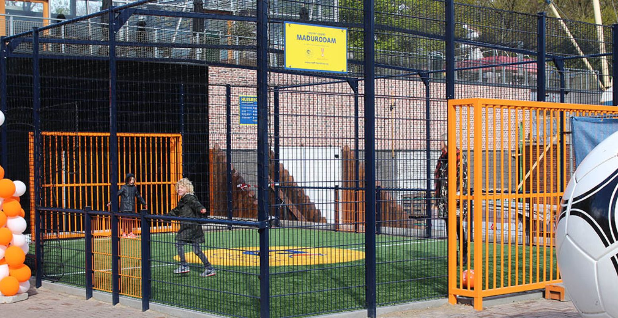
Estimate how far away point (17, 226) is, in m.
9.297
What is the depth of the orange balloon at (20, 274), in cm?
928.9
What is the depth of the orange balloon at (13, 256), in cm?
915.6
